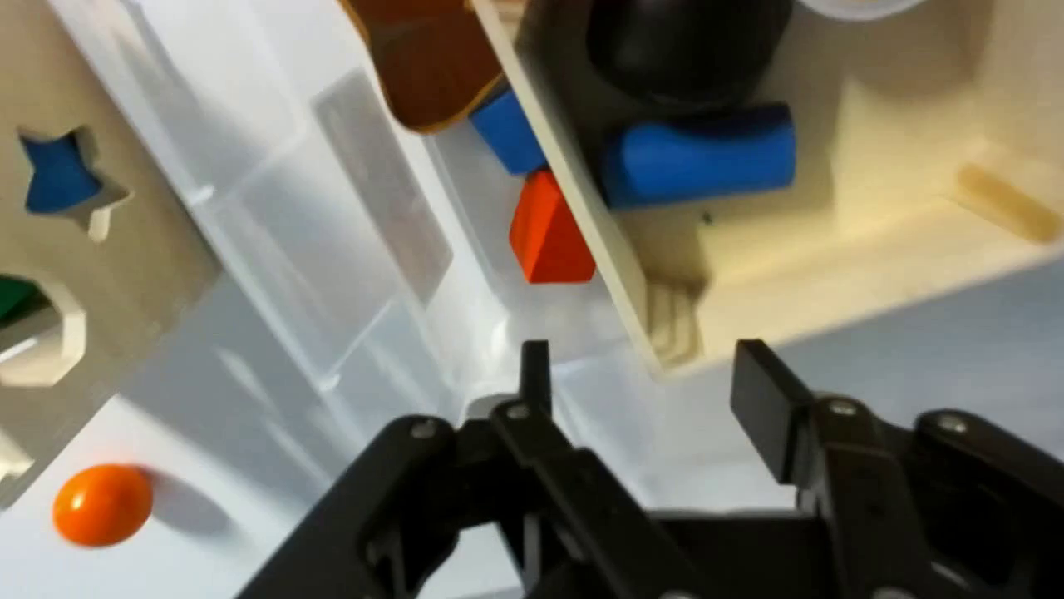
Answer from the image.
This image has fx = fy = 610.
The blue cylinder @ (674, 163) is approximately 3 centimeters in width.
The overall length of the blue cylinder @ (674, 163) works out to 7 centimeters.
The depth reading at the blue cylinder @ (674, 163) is 22 centimeters.
